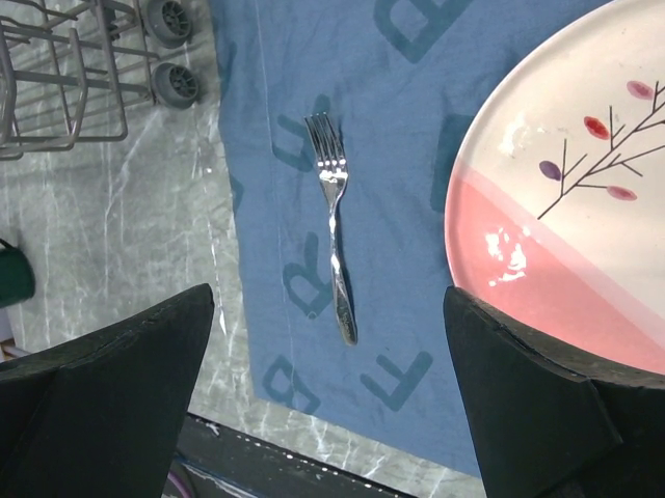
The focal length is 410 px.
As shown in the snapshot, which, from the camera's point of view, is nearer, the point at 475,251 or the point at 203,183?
the point at 475,251

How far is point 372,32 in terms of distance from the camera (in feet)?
0.799

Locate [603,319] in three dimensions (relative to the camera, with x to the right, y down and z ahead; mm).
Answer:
(137, 38, 211)

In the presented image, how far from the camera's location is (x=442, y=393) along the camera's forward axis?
0.273m

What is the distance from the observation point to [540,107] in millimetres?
204

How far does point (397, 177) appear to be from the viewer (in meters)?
0.255

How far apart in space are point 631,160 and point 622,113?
0.073ft

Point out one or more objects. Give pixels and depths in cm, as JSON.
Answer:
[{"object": "pink-and-cream plate", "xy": [572, 228], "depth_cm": 20.9}, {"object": "metal fork", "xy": [335, 223], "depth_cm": 28.6}]

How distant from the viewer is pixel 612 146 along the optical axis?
0.193m

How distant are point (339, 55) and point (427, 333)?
0.188 m

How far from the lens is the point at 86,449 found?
0.079 meters

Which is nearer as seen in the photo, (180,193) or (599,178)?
(599,178)

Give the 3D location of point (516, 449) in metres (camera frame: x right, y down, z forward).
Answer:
(0.038, 0.044, 0.087)

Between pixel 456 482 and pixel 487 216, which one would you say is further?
pixel 456 482

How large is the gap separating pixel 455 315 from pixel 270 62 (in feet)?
0.761

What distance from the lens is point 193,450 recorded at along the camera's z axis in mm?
449

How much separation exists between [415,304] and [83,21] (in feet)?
1.363

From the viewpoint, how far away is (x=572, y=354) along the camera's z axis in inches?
3.32
